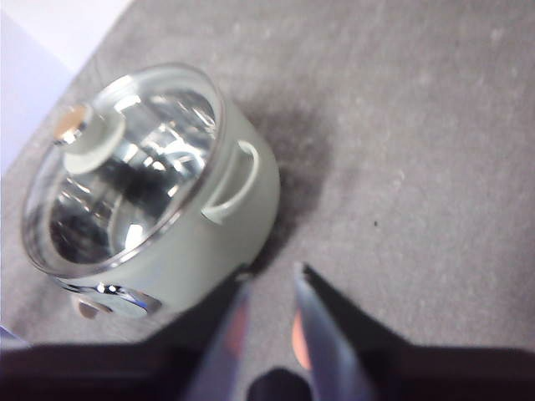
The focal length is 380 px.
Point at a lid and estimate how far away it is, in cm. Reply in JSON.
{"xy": [130, 154], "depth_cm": 43.9}
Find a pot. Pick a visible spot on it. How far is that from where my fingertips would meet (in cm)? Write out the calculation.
Where the fingertips would meet: pixel (273, 271), depth ≈ 13.4 cm
Pot: pixel (153, 200), depth ≈ 47.4 cm
Forward = object depth - fingertip depth = 47.4 - 13.4 = 34.0 cm
Right of the fingertips ≈ -15.2 cm
Down from the fingertips ≈ -2.5 cm
Straight-line distance = sqrt(forward^2 + right^2 + down^2) = sqrt(34.0^2 + (-15.2)^2 + (-2.5)^2) = 37.3 cm
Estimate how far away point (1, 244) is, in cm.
64.9
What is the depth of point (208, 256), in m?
0.34
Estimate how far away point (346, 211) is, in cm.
38.5
